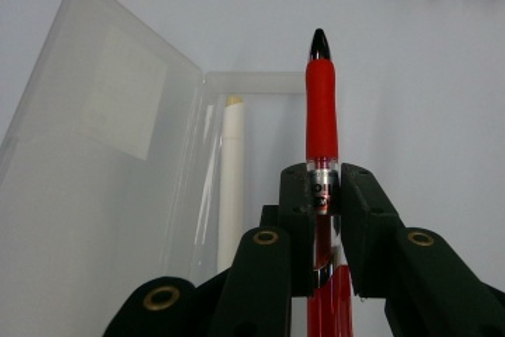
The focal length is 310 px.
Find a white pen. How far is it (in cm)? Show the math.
Position in the image: (232, 184)
Opposite edges: (221, 183), (243, 184)
Apparent size = sqrt((243 - 221)^2 + (184 - 183)^2) = 22 px
True size ≈ 1.2 cm
Depth = focal length * true size / apparent size = 310 * 1.2 / 22 = 16.9 cm
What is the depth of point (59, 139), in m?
0.121
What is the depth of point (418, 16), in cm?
20.7
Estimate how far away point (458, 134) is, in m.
0.177
